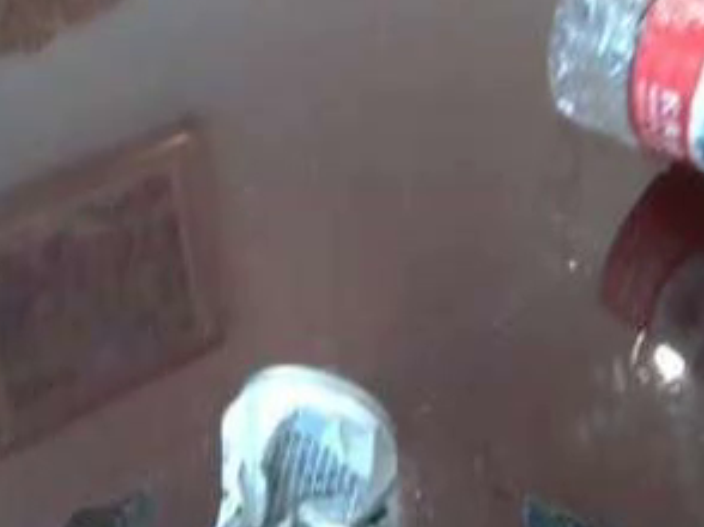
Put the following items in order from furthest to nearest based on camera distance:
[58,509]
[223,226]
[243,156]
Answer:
[243,156] > [223,226] > [58,509]

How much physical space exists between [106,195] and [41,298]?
6.8 centimetres

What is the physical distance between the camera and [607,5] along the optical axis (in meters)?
0.372

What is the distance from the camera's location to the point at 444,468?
10.74 inches

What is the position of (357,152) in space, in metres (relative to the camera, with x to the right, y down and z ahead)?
(0.002, -0.045, 0.415)

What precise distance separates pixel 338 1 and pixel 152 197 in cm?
20.8

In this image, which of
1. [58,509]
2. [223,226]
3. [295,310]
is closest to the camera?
[58,509]

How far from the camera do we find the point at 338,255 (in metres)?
0.358

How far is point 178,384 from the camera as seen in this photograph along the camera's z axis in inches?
12.14

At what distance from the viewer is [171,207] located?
1.282 ft

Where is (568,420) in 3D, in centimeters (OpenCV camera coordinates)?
(7.7, 4.2, 28.6)

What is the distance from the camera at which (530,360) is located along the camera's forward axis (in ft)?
1.006

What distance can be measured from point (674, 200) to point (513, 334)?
4.30 inches

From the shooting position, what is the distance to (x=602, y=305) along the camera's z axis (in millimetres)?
326

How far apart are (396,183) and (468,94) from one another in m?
0.081

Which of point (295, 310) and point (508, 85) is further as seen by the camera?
point (508, 85)

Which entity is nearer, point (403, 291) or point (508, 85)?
point (403, 291)

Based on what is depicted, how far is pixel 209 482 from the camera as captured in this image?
274 millimetres

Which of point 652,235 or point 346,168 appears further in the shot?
point 346,168

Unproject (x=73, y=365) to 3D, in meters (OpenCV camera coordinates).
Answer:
(-0.118, 0.032, 0.317)

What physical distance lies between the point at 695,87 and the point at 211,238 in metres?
0.219

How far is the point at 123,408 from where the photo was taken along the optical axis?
30.0 centimetres

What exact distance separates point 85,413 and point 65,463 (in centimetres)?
2.0
